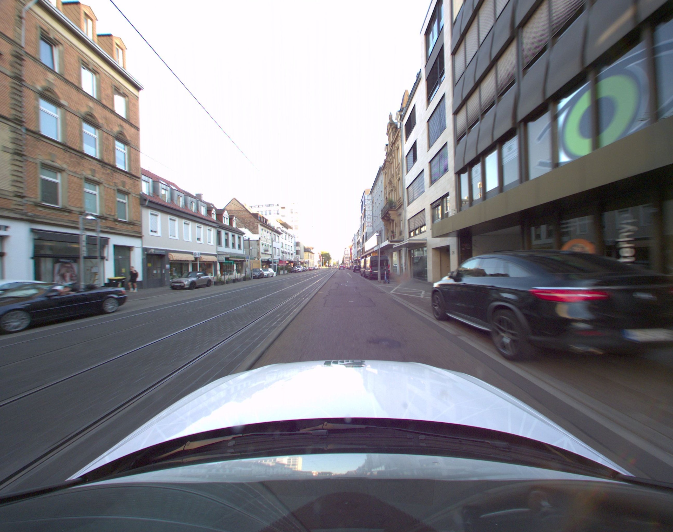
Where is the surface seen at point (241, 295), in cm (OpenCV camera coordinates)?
(-521, 162, 1322)

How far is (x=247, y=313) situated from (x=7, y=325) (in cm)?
590

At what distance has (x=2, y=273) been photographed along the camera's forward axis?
15244 millimetres

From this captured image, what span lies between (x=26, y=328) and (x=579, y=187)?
14483 millimetres

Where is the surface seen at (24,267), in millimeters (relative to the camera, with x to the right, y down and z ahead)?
(-16055, 138, 12756)

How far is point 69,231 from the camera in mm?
15131

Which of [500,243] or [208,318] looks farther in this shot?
[500,243]

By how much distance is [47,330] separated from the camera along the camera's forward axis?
21.4 feet

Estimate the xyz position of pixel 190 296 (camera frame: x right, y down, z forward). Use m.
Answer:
(-9.09, 1.89, 15.17)

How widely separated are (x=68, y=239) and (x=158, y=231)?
7920 mm

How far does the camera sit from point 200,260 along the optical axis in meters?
28.7

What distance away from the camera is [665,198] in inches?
218

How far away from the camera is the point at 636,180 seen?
5.03 meters

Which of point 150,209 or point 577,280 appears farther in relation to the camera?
point 150,209

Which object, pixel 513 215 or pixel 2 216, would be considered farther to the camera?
pixel 2 216

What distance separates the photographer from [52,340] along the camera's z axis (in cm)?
545

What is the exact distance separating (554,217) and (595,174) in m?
3.15

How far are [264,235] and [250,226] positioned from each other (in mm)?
3751

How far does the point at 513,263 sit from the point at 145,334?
7522 millimetres

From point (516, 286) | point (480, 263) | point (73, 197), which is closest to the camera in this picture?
point (516, 286)

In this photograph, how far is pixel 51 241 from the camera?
47.0ft

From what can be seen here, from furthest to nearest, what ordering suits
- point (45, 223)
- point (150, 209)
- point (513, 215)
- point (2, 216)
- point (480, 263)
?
point (150, 209) > point (45, 223) > point (2, 216) > point (513, 215) > point (480, 263)

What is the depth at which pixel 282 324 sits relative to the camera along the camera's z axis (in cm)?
628
